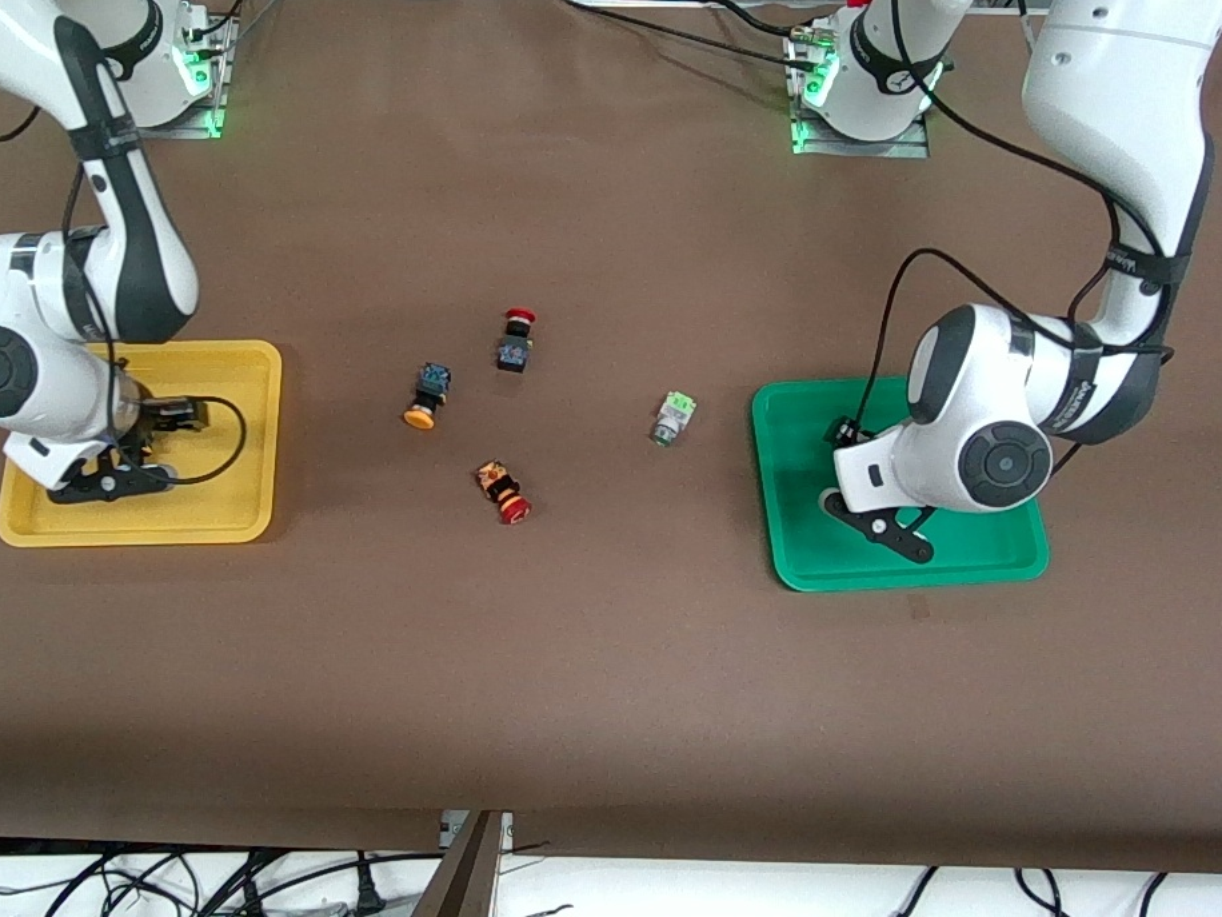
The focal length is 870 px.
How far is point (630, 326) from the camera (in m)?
1.156
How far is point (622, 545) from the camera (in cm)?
106.3
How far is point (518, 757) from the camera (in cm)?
98.1
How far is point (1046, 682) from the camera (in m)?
1.012
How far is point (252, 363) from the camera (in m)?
1.133
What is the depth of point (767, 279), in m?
1.181
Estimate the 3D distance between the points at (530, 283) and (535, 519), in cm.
32.9
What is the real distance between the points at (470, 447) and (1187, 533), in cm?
88.9
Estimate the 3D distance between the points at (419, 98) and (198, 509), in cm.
66.0
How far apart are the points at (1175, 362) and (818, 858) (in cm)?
80.1
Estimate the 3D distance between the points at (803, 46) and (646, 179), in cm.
32.7
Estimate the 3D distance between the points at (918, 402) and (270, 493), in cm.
72.0
